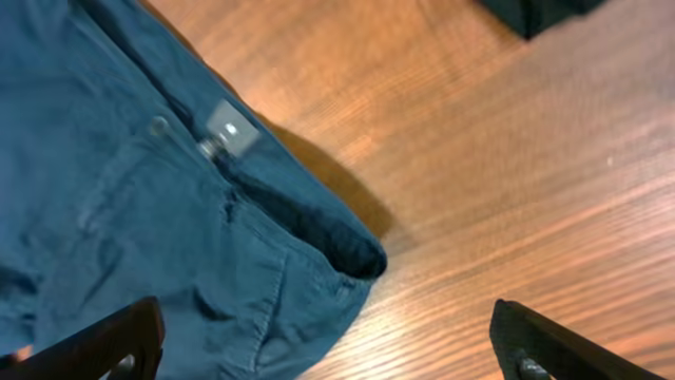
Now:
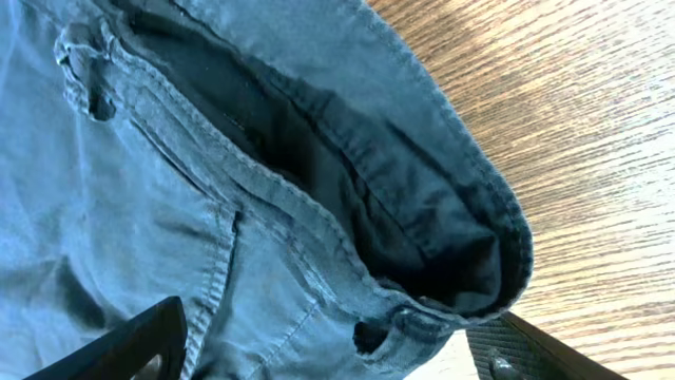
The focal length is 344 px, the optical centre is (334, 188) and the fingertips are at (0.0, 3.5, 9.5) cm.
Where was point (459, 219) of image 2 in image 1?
[366, 251]
